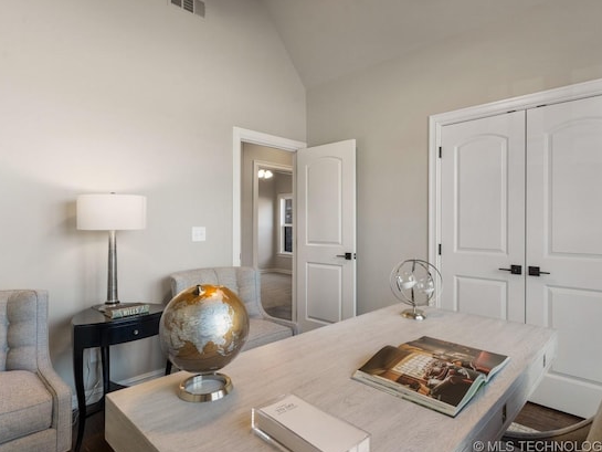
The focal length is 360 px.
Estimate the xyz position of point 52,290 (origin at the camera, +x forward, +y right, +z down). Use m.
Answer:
(2.42, -1.61, 0.42)

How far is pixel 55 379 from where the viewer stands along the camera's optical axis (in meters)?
1.85

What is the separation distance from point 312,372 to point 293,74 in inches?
138

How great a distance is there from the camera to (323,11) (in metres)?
3.27

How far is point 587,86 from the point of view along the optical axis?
220 centimetres

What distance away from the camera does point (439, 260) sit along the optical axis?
9.64ft

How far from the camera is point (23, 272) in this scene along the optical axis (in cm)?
232

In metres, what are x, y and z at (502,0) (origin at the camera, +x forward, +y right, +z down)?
(2.47, 1.44, -1.61)

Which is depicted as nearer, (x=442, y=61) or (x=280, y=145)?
(x=442, y=61)

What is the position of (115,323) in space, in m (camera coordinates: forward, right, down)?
(2.21, -1.10, 0.58)

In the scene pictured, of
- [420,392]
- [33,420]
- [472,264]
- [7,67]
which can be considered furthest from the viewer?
[472,264]

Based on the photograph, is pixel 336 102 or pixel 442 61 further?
pixel 336 102

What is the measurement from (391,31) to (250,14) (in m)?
1.39

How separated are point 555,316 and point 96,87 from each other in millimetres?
3549

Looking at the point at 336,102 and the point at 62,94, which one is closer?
the point at 62,94

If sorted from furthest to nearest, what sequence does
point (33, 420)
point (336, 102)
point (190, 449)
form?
point (336, 102) → point (33, 420) → point (190, 449)

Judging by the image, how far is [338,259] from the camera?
3.54 meters

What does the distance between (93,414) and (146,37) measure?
272 cm

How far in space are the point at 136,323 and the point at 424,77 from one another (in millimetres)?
2912

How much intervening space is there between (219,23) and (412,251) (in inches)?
106

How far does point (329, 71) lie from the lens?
12.1 feet

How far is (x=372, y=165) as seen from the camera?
11.2 feet

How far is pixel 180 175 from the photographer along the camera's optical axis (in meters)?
3.01
